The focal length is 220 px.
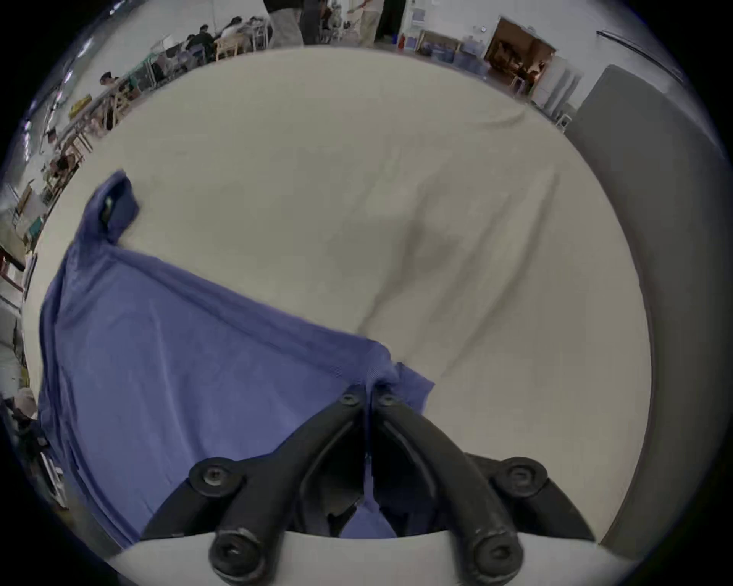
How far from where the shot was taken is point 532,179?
0.762 ft

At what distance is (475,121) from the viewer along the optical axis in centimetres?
27.3

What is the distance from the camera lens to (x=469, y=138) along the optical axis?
0.246 m

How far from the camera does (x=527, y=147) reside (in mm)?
278

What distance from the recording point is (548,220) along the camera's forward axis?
0.200 metres

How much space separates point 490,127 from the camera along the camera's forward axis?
275mm

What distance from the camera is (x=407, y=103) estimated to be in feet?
0.865

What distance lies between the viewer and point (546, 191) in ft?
0.737

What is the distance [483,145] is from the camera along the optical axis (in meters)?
0.245
